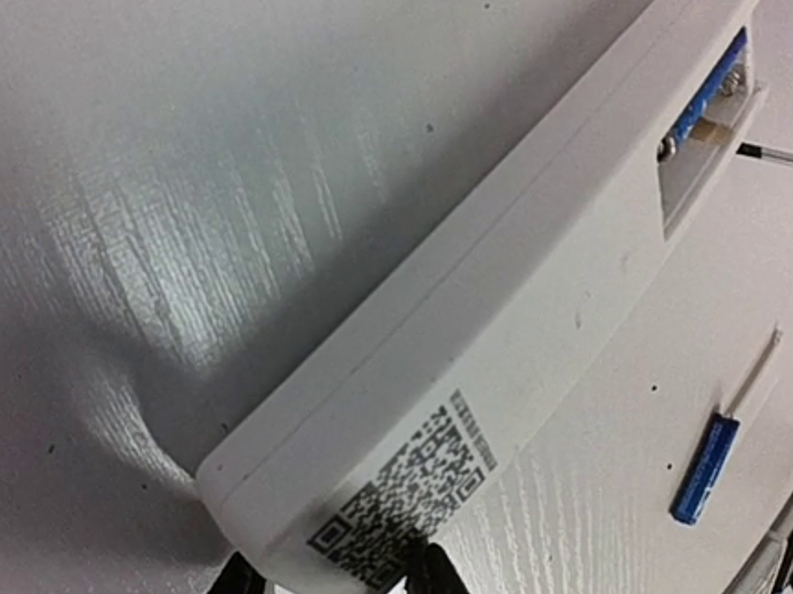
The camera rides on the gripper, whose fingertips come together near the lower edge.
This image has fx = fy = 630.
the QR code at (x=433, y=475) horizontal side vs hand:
Right
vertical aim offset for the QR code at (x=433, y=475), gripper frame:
Up by 24 mm
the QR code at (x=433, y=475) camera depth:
83 mm
